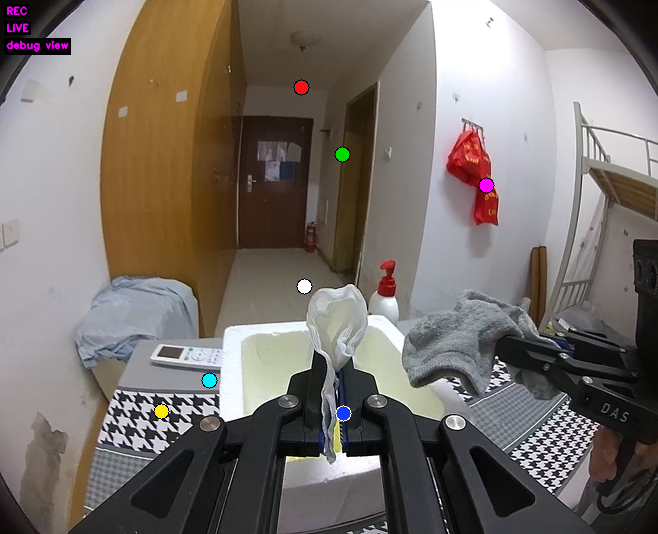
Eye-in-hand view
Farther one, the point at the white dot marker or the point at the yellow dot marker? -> The point at the white dot marker
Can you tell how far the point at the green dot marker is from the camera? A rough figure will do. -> 255 cm
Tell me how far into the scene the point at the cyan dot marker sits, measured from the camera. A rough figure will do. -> 37 cm
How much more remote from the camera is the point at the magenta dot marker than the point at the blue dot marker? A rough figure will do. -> 118 cm
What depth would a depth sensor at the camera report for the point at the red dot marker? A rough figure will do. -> 291 cm
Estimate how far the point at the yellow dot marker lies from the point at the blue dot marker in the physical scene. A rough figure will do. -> 36 cm
